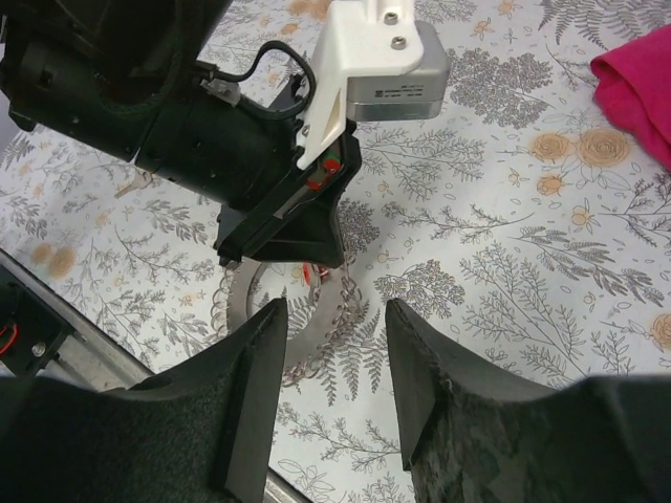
### From this vantage point, how far off is the point at [613, 240]? Reply in plain English.
As far as I can tell, the point at [613, 240] is 0.318 meters from the camera.

### Report the depth value at the point at [641, 188]. Reply in plain English.
The point at [641, 188] has a depth from the camera of 0.326 meters.

### Estimate the camera's range to the point at [339, 21]. Reply in plain English.
The distance from the camera to the point at [339, 21] is 0.165 meters.

